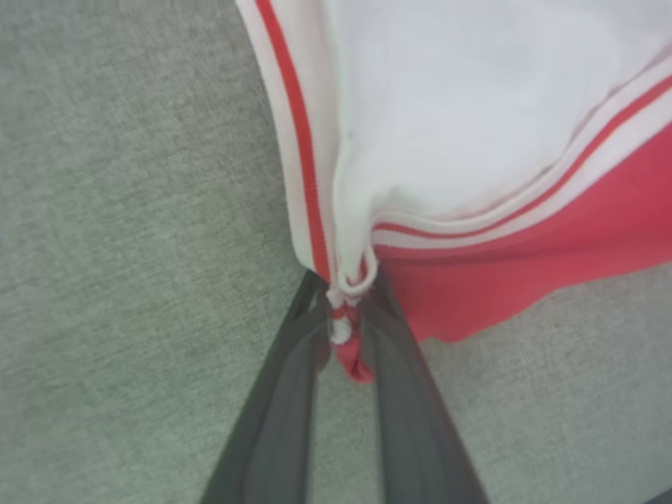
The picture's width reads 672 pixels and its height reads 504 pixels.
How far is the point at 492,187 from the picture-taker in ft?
0.296

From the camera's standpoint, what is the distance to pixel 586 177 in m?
0.092

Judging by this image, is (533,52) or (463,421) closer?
(533,52)

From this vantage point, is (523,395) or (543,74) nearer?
(543,74)

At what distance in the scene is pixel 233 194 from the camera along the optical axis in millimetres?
94

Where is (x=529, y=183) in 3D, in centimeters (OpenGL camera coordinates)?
(5.4, 1.9, -9.1)

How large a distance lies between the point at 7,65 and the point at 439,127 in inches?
4.45

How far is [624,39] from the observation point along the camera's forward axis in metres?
0.085

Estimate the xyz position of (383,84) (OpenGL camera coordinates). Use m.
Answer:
(0.012, 0.044, -0.087)

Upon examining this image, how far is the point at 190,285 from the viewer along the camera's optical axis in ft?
0.322

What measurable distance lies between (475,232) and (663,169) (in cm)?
6.3

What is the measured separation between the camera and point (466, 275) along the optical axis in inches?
3.89

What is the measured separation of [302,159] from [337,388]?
7.0 centimetres

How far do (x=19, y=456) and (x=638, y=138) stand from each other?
206 millimetres

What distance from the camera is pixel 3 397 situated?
0.331ft

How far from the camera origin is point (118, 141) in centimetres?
9.1

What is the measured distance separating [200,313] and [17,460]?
74mm

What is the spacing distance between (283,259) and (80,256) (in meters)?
0.054

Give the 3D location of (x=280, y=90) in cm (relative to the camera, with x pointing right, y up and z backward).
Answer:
(-1.4, 4.2, -8.8)

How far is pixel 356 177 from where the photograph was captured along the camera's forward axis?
8.7 centimetres
